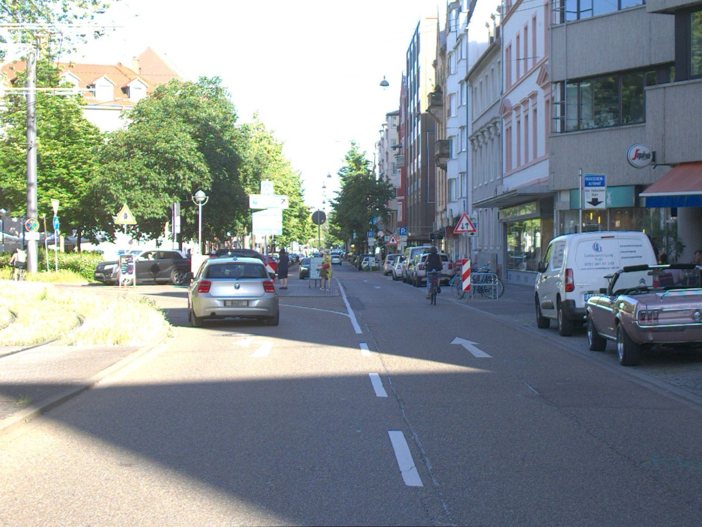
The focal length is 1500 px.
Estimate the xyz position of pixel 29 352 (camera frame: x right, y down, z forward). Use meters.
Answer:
(-4.54, 1.25, 21.25)

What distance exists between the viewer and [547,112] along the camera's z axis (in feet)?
205

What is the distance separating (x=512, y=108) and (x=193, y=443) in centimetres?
6177

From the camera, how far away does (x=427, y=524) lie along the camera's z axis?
8559 mm

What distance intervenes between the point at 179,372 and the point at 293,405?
428cm

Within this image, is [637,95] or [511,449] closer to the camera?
[511,449]

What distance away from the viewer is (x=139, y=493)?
9.39 metres

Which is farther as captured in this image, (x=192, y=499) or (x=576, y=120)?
(x=576, y=120)

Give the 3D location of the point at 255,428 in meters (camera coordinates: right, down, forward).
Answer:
(-0.81, 1.40, 12.83)

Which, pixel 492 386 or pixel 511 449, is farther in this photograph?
pixel 492 386

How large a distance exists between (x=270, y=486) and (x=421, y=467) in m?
1.46

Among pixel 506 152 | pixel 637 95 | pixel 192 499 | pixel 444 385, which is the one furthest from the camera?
pixel 506 152

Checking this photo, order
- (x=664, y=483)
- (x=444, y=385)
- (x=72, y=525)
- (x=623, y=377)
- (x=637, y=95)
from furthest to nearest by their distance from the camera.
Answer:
(x=637, y=95)
(x=623, y=377)
(x=444, y=385)
(x=664, y=483)
(x=72, y=525)

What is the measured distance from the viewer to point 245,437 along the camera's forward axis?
40.0 feet

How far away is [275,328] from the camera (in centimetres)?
2857

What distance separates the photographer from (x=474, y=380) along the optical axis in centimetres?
1784

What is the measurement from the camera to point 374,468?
1055 cm

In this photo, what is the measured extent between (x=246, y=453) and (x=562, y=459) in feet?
7.75

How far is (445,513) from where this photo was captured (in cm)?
894

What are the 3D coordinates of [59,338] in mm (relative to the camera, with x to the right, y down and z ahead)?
(-4823, 1234, 24884)

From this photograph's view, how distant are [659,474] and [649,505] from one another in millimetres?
1349

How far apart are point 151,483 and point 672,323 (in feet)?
36.8

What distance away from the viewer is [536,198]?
213ft
